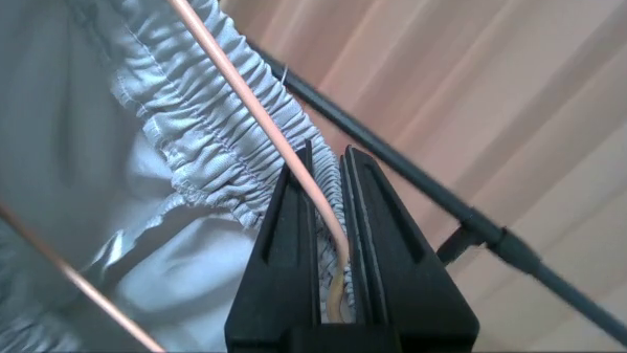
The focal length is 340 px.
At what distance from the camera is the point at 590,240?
0.638 meters

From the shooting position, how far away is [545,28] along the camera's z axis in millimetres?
520

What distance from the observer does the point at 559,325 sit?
2.393 ft

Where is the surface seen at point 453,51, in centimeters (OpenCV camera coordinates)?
(23.5, -20.9, 57.1)

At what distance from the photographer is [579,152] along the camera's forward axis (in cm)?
57.5

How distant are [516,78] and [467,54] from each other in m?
0.087

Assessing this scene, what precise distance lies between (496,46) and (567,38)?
0.095m

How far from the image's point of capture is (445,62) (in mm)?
582

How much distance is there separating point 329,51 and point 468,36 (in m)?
0.241

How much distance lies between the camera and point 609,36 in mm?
502

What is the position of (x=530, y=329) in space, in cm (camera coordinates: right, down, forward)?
(47.5, 33.5, 75.5)

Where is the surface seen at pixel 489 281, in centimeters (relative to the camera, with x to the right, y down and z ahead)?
(38.0, 22.7, 74.5)

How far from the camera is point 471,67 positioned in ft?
1.875

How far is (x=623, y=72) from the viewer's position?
516mm

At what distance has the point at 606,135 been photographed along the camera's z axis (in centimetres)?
55.5

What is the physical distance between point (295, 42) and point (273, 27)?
0.053 meters

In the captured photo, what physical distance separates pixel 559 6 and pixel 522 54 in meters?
0.076

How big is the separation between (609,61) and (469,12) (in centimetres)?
21.6

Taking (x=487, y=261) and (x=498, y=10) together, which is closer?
(x=498, y=10)
